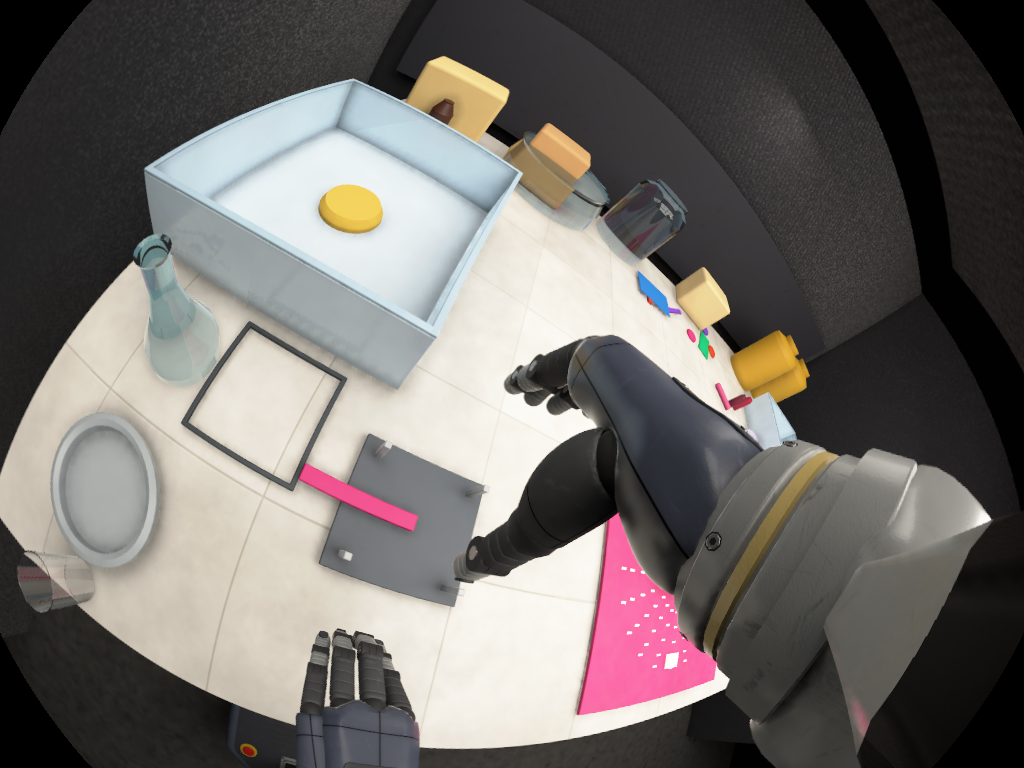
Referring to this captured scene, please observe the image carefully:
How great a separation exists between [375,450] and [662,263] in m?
1.927

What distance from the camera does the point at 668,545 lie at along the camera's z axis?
0.214 feet

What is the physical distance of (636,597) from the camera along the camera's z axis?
0.607 meters

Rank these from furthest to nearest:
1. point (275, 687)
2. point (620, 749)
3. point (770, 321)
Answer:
point (770, 321) > point (620, 749) > point (275, 687)

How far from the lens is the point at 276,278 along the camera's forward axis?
0.368m

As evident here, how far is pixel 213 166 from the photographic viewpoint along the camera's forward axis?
36.4 centimetres

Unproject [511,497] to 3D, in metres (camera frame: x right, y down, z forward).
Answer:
(-0.001, 0.194, 0.566)

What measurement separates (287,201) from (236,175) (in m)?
0.145

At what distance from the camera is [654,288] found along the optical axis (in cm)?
135.7

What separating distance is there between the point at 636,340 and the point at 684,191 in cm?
98.3

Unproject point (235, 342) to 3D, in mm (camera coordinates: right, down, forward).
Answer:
(-407, -61, 388)

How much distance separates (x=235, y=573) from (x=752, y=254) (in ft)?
7.593

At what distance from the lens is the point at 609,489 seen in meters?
0.094

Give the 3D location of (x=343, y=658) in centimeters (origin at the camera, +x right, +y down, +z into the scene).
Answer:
(-11.3, 18.4, 15.8)

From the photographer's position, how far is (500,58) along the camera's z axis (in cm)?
103.1

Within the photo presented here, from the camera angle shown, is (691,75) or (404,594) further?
(691,75)

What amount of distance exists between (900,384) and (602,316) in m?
2.398

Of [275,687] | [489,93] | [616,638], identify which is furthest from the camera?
[489,93]

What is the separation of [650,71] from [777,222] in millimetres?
1070

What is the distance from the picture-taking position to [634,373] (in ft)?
0.347

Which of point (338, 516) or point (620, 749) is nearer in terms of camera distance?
point (338, 516)

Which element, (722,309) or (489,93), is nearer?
(489,93)

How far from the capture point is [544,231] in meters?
1.032
